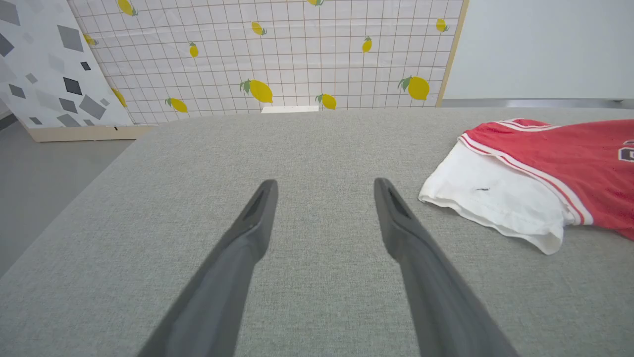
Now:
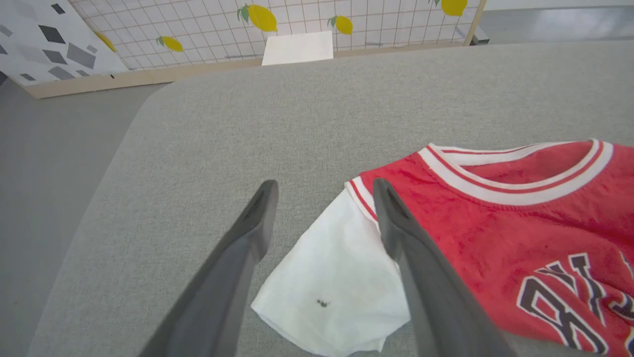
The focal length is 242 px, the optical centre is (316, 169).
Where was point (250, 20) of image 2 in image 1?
[250, 92]
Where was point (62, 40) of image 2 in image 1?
[80, 92]
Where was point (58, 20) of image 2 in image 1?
[82, 75]
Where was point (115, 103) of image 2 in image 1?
[111, 152]
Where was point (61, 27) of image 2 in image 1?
[83, 81]
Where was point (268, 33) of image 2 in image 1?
[264, 103]
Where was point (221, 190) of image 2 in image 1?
[197, 191]
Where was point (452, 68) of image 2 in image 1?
[405, 117]
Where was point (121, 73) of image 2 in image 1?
[125, 126]
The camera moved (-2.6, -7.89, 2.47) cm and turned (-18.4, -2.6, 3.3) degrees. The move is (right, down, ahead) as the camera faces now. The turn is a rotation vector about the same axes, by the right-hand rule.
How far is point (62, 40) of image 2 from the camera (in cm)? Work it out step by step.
Same point in image 1: (80, 92)
Lens distortion: too large to triangulate
Estimated depth ≈ 79.8 cm
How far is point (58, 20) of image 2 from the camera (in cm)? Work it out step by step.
Same point in image 1: (82, 75)
Lens distortion: too large to triangulate
Estimated depth ≈ 73.8 cm
